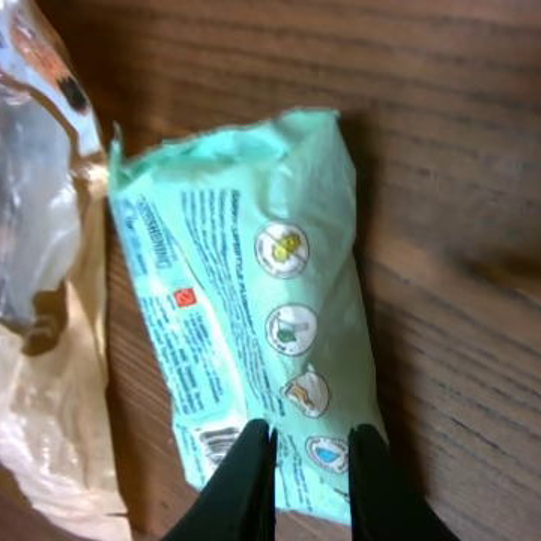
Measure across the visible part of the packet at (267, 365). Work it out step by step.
True size ≈ 10.4 cm
Edges: (222, 128), (296, 511)
Size in the image = √((296 - 222)² + (511 - 128)²) = 390 px
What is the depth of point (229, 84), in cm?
14.1
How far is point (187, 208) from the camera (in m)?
0.11
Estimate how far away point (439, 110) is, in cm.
11.8
